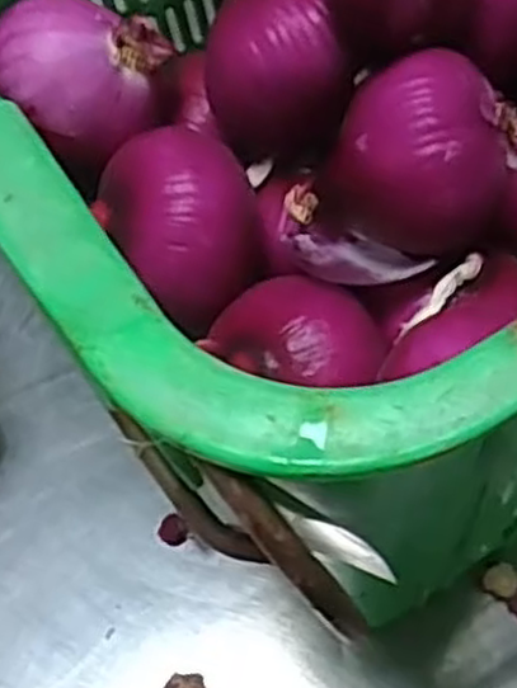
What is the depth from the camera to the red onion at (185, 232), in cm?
48.1
